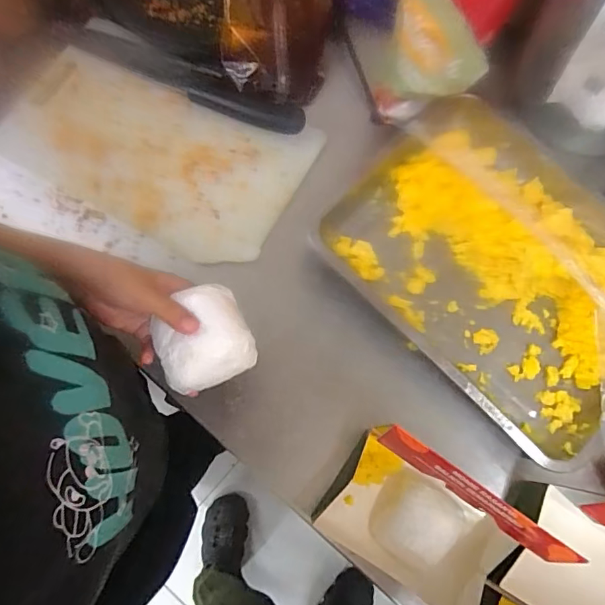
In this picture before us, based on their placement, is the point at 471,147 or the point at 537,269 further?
the point at 471,147

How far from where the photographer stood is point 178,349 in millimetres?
372

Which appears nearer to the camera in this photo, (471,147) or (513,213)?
(513,213)

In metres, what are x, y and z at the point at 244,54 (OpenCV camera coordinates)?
(-0.070, -0.304, 0.606)

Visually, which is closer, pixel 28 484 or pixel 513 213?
pixel 28 484

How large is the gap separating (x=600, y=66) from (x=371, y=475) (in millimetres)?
495

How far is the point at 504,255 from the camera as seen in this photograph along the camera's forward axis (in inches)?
21.85

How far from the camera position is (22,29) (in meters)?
0.676

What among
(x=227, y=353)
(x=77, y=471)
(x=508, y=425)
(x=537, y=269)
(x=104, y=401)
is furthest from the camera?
(x=537, y=269)

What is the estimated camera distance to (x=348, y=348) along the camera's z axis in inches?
22.25

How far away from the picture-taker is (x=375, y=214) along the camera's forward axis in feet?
1.962

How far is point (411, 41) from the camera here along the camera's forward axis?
1.615ft

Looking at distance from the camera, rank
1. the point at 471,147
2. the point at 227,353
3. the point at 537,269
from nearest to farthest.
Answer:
the point at 227,353 < the point at 537,269 < the point at 471,147

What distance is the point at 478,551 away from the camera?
47.0cm

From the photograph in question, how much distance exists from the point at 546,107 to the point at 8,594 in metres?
0.698

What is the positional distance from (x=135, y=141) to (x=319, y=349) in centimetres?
34.9

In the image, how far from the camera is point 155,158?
2.030ft

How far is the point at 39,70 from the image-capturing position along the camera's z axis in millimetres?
674

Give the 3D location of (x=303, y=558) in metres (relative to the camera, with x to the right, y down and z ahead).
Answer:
(0.003, 0.708, 1.296)

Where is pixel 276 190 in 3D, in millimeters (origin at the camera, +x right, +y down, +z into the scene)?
(-31, -139, 605)

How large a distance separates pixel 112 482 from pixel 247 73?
50.7 cm

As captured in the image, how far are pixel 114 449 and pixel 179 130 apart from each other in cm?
44.3

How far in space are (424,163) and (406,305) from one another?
0.177 meters
